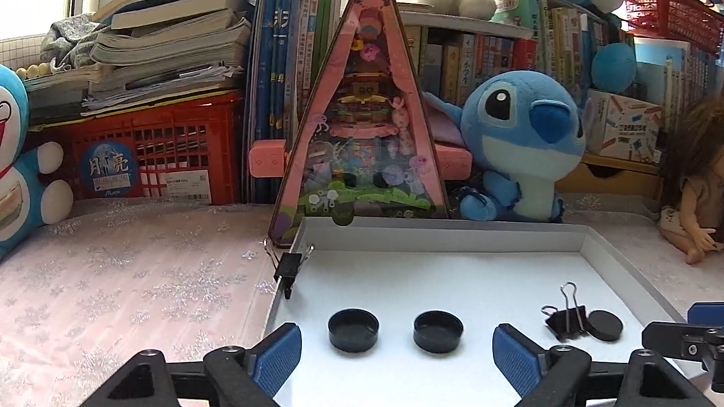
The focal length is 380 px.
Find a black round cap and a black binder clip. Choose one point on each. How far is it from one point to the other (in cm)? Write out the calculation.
Black round cap: at (352, 328), depth ≈ 24.7 cm
Black binder clip: at (567, 324), depth ≈ 26.1 cm
Offset across the image ≈ 16.0 cm
Depth offset = 26.1 - 24.7 = 1.4 cm
Distance = √(offset across the image² + depth offset²) = √(16.0² + 1.4²) = 16.1 cm
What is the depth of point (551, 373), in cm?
8.4
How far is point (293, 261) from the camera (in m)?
0.27
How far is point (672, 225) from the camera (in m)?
0.44
